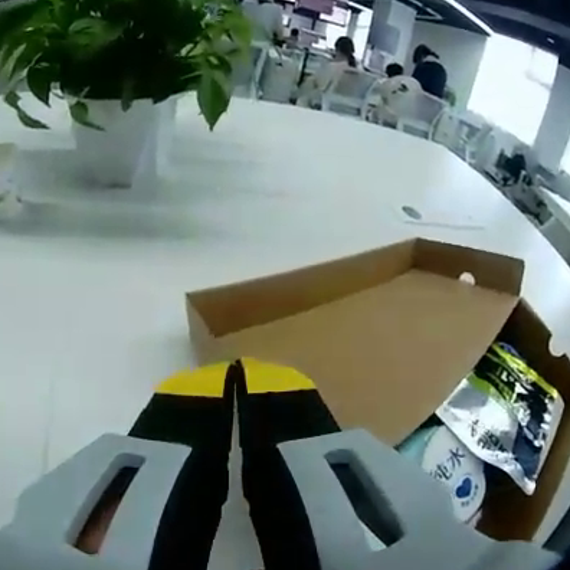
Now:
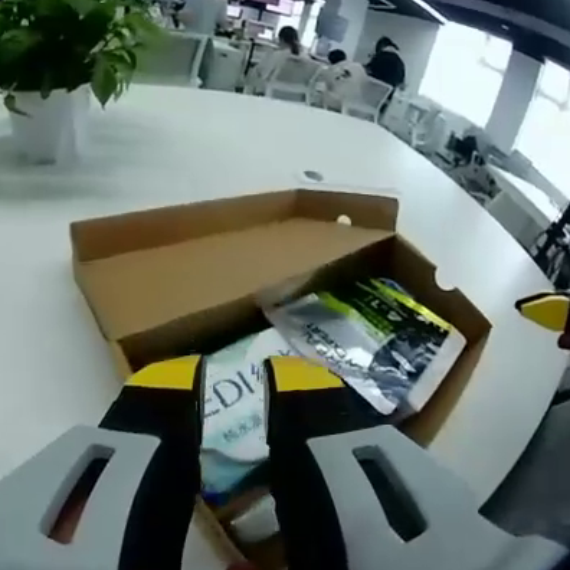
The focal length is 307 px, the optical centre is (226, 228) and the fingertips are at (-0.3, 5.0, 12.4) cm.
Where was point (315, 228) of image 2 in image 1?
[439, 286]
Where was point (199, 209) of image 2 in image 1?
[334, 269]
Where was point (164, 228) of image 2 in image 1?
[297, 294]
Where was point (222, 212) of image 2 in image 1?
[354, 271]
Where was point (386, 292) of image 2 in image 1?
[508, 360]
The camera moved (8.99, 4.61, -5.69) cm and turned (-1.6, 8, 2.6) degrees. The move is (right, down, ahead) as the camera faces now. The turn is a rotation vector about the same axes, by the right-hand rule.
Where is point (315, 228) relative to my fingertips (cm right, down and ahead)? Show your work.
Same point in image 1: (439, 286)
Lens distortion: too large to triangulate
Depth ≈ 35.0 cm
Right of the camera ≈ 10.5 cm
Down from the camera ≈ -0.1 cm
Offset = (right, down, depth) - fingertips = (10.5, -0.1, 35.0) - (-0.3, 5.0, 12.4) = (10.8, -5.1, 22.6) cm
If I closed now, would that point be between the fingertips? no
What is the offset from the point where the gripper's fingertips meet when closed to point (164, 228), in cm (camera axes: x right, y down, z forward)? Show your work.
Same point in image 1: (297, 294)
Lens distortion: small
With the camera's turn undone = (297, 294) rotated by (1.6, -8, -2.6) degrees = (255, 281)
Disparity in x = 255 - 164 = 91 px
Pixels from centre = 255 - 226 = 29 px
Depth = (focal length * move right - pixels from centre * move ahead) / disparity = (307 * 8.99 - 29 * (-5.69)) / 91 = (2759.93 - (-165.01)) / 91 = 2924.94 / 91 = 32.1 cm
Right of the camera = (x - centre x) * depth / focal length = (164 - 226) * 32.1 / 307 = -6.5 cm
Down from the camera = (y - centre y) * depth / focal length = (228 - 228) * 32.1 / 307 = 0.0 cm
Offset = (right, down, depth) - fingertips = (-6.5, 0.0, 32.1) - (-0.3, 5.0, 12.4) = (-6.2, -5.0, 19.7) cm
If I closed now, would that point be between the fingertips? no
